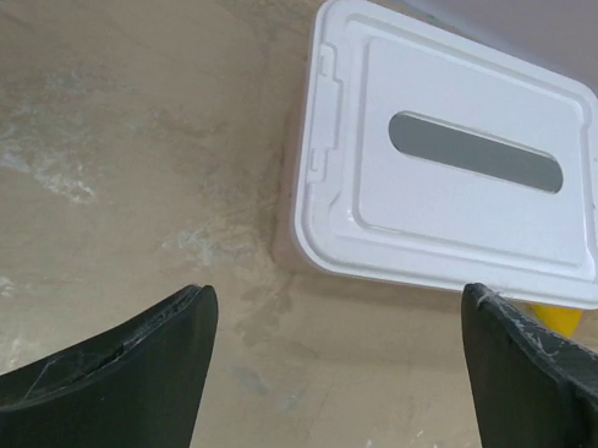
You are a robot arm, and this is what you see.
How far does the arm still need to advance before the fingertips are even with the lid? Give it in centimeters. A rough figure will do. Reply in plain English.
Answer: The remaining forward travel before the fingers are even with the lid is 20 centimeters.
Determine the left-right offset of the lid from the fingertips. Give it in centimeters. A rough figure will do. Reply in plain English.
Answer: The left-right offset of the lid with respect to the end effector is 7 centimeters right.
